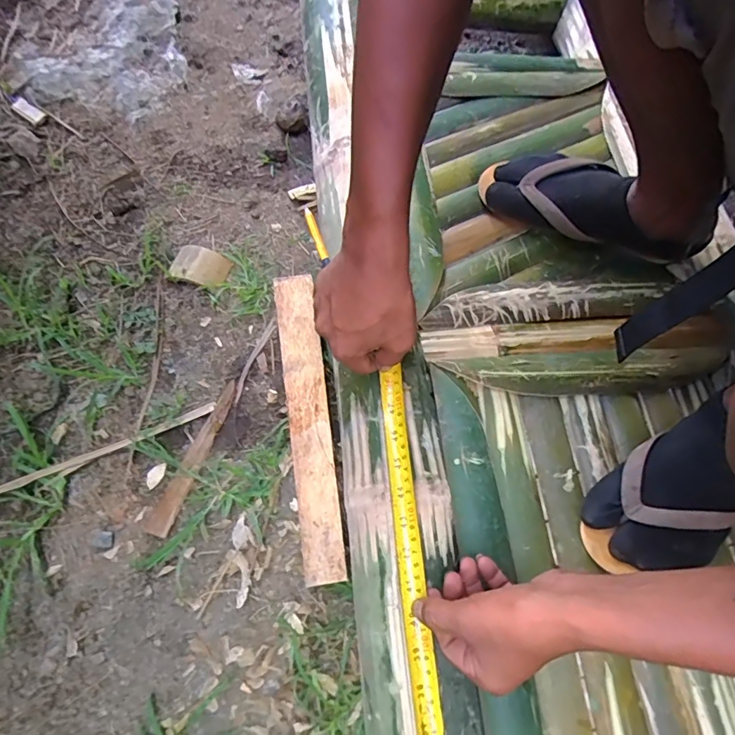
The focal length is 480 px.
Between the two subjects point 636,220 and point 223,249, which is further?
point 223,249

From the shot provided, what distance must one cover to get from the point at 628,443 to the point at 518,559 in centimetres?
17.5

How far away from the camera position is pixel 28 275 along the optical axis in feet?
2.021

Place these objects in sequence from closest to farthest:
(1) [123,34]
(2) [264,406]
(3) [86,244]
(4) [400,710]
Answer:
1. (4) [400,710]
2. (2) [264,406]
3. (3) [86,244]
4. (1) [123,34]

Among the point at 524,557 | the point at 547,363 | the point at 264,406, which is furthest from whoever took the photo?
the point at 264,406

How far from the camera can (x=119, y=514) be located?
519 millimetres

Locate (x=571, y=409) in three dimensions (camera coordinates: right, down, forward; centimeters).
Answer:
(21.4, 4.4, 50.5)

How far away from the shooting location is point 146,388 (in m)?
0.579

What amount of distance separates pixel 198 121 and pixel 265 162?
0.121 meters

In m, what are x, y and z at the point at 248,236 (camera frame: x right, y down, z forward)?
(-0.164, -0.181, 0.664)

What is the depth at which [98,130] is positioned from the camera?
0.700 m

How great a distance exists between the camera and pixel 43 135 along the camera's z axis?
69.0cm

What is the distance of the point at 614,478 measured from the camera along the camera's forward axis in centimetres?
45.2

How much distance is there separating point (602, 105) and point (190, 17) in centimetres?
67.7

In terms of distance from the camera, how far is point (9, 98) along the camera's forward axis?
710 mm

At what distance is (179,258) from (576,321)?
492mm

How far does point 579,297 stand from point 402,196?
0.305 metres

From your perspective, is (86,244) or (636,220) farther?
(86,244)

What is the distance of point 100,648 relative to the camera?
0.473 metres

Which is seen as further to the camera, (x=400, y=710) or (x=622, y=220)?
(x=622, y=220)

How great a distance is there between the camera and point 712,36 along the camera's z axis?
0.265 meters

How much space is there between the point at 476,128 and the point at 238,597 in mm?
630

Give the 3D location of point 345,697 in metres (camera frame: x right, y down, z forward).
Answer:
(-0.021, 0.317, 0.463)
